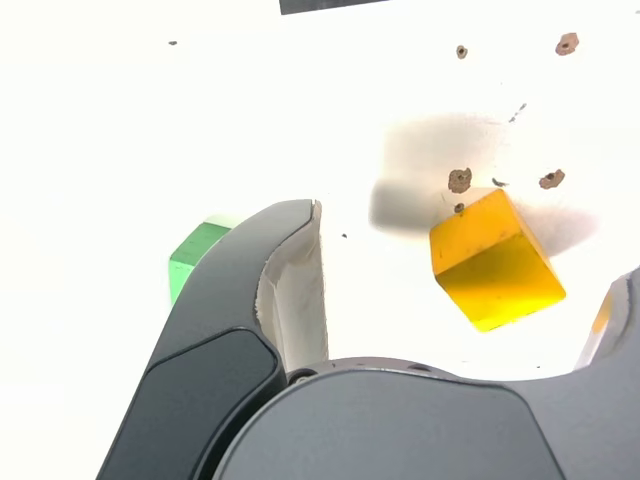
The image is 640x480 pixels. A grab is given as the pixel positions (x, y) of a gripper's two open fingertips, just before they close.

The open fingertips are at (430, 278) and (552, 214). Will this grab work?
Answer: Yes

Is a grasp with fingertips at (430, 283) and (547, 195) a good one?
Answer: Yes

